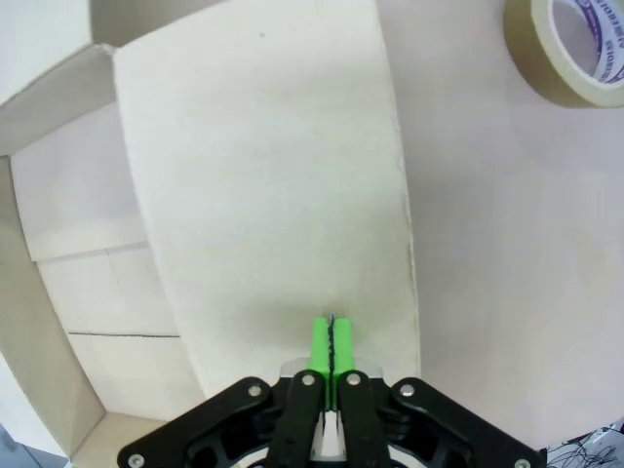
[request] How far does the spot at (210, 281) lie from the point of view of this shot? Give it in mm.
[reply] The depth is 162 millimeters.
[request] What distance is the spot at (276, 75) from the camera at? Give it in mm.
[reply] The depth is 129 millimeters.
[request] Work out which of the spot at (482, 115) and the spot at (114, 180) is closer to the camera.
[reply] The spot at (482, 115) is closer.
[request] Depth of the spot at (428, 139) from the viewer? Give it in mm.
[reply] The spot at (428, 139) sits about 229 millimeters away.
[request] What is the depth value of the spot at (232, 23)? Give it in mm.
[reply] Maybe 124 millimeters.
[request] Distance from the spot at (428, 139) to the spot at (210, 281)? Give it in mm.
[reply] Estimated: 173 millimeters.
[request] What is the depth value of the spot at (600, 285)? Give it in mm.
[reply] 241 millimeters from the camera.
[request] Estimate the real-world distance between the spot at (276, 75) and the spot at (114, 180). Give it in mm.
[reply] 208 millimeters
